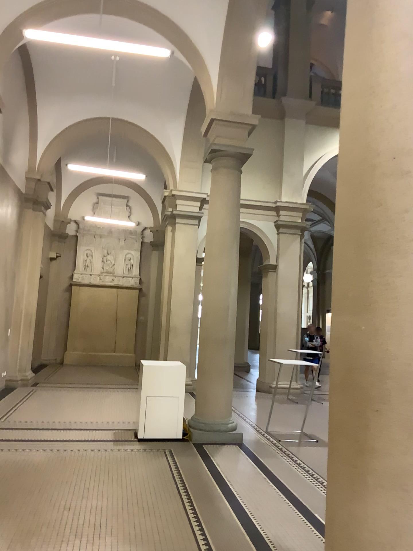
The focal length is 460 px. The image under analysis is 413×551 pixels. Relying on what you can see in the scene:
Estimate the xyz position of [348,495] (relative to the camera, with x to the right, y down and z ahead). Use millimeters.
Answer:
(736, 1161, 2355)

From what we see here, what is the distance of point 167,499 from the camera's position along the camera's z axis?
4.08 meters

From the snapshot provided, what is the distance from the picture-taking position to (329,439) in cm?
248

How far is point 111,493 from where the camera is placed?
4129 millimetres

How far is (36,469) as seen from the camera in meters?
4.47

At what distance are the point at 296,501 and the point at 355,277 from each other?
261 cm

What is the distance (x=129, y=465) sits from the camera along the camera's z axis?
478 centimetres

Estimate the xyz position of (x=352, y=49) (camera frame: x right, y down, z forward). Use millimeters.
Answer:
(868, -1297, 2697)

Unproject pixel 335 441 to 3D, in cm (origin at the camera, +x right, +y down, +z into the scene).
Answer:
(69, 92, 244)

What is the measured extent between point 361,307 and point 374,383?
0.40 metres

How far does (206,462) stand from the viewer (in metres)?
4.98

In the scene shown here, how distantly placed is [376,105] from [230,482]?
3656 millimetres

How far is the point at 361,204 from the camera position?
254 cm

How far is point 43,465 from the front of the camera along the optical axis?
180 inches

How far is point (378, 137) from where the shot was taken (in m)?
2.52
